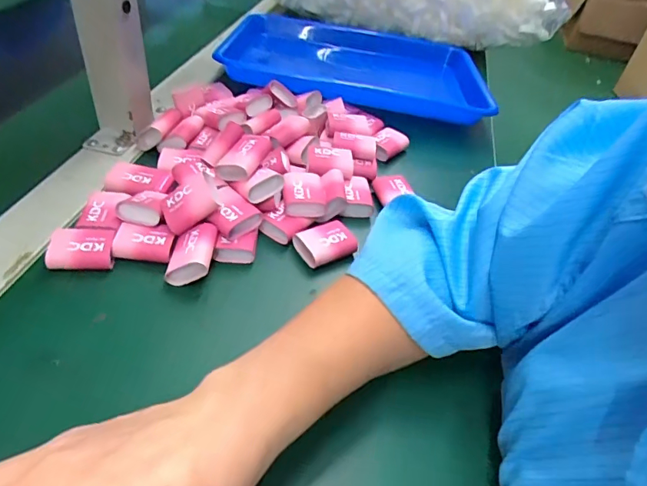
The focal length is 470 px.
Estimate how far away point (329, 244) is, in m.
0.376
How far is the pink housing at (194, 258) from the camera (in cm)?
34.8
